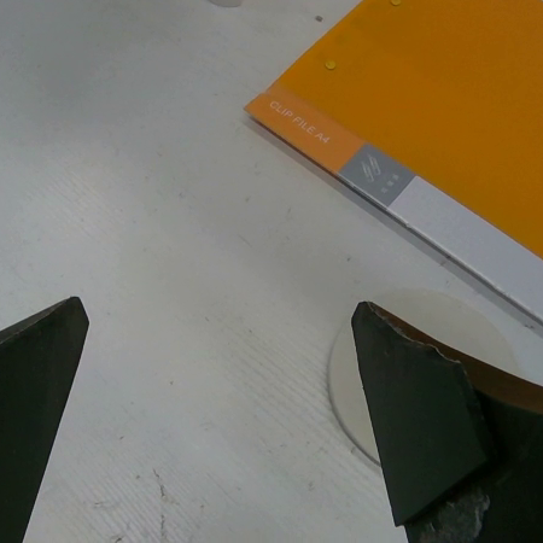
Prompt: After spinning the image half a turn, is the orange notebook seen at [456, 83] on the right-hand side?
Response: No.

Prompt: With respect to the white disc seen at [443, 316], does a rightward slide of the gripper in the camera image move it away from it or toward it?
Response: Toward it.

